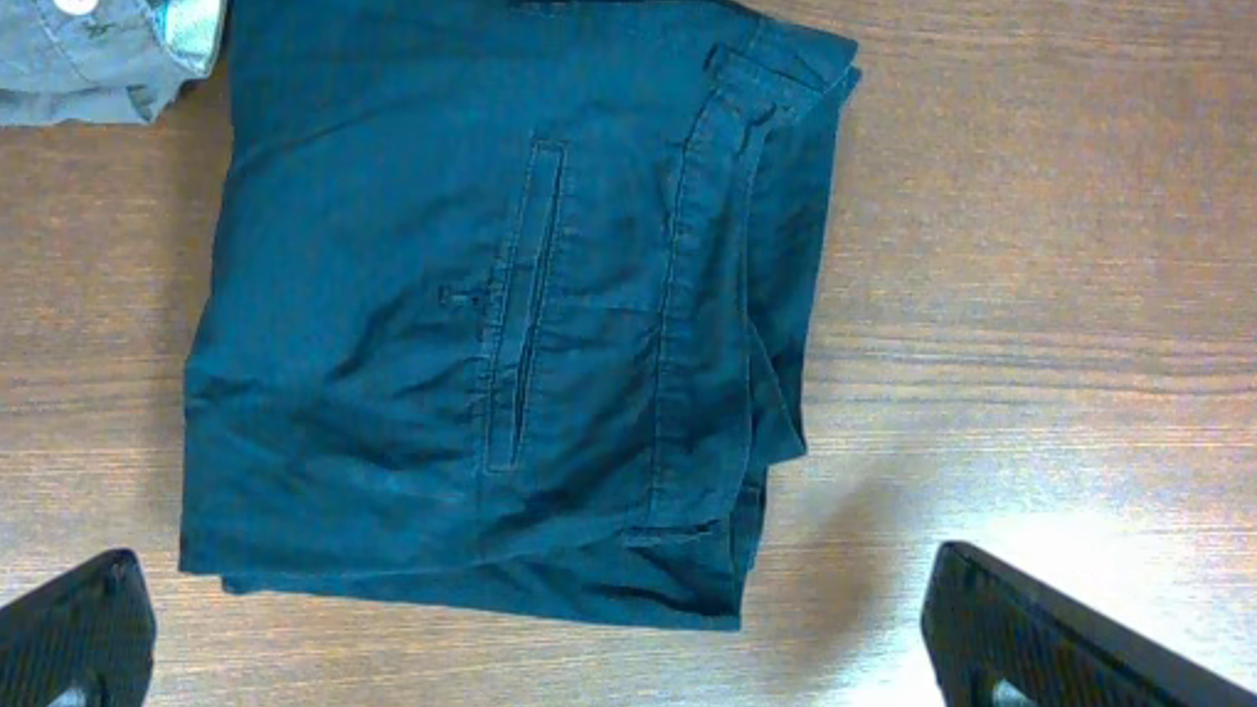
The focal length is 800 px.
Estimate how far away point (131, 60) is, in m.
0.294
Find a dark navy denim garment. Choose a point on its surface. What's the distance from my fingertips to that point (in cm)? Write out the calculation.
Where the fingertips would meet: pixel (537, 590), depth ≈ 9.5 cm
Dark navy denim garment: pixel (496, 365), depth ≈ 32.6 cm
Ahead = object depth - fingertip depth = 32.6 - 9.5 = 23.1 cm
Right of the fingertips ≈ -1.9 cm
Down from the fingertips ≈ -1.0 cm
Distance = sqrt(ahead^2 + right^2 + down^2) = sqrt(23.1^2 + (-1.9)^2 + (-1.0)^2) = 23.2 cm
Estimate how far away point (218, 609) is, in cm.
33.5
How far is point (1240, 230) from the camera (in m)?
0.422
